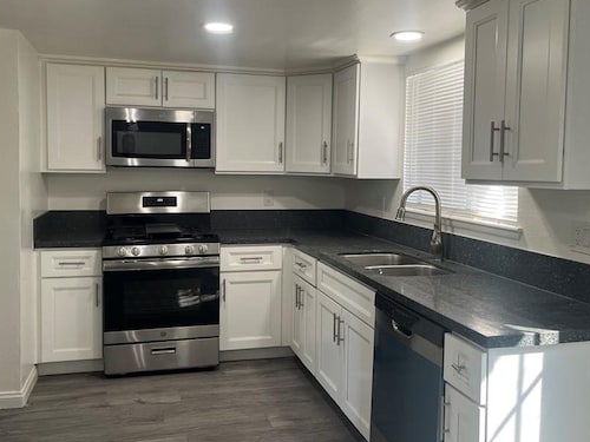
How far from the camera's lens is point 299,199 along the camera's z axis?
4.43 metres

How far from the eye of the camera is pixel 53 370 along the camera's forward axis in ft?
11.8

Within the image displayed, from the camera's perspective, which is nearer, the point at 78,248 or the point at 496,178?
the point at 496,178

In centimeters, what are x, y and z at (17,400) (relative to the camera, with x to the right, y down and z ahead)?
(-160, 103, 309)

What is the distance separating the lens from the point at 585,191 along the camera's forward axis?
2022 millimetres

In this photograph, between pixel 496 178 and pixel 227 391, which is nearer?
pixel 496 178

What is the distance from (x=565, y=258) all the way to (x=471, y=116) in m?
0.68

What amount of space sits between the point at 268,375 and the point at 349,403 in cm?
101

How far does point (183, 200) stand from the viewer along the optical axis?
4036 mm

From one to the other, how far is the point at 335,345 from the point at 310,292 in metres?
0.50

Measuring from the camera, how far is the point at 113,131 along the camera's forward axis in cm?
365

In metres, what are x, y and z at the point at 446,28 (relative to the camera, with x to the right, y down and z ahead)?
(0.77, -0.98, 2.68)

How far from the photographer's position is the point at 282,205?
173 inches

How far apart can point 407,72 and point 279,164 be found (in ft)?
3.90

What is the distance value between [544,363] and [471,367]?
242 mm

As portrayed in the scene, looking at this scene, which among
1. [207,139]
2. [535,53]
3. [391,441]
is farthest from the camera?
[207,139]

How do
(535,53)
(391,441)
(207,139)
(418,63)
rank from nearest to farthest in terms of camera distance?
(535,53) < (391,441) < (418,63) < (207,139)

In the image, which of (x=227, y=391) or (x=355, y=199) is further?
(x=355, y=199)

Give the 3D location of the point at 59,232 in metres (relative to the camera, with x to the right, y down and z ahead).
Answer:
(-1.72, 0.08, 3.90)

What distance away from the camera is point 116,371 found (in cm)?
353

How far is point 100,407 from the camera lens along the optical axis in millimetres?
3144

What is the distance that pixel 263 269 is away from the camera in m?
3.79

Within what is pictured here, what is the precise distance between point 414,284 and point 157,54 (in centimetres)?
227
